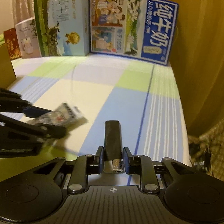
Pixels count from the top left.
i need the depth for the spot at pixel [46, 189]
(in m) I'd say 0.048m.
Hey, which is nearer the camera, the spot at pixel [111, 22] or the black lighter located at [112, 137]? I'd say the black lighter located at [112, 137].
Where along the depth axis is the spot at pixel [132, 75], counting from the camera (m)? 0.326m.
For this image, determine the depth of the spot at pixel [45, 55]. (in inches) 17.6in, roughly.
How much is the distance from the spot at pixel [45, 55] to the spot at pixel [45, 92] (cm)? roughly 28.4cm
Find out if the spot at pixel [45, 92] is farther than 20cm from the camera Yes.
